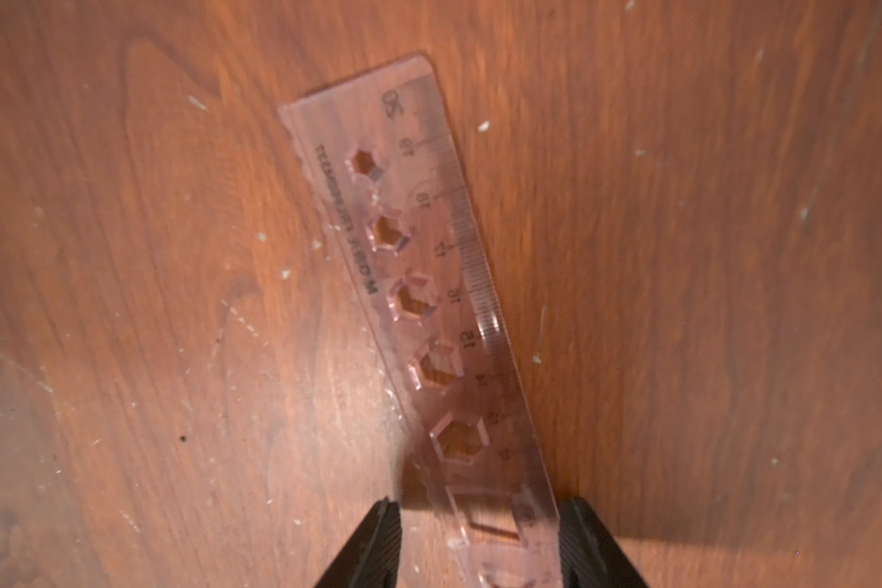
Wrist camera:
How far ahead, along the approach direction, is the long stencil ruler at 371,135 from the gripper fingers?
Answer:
2.0 centimeters
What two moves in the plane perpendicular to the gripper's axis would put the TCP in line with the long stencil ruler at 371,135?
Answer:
left 2.5 centimeters; up 8.6 centimeters
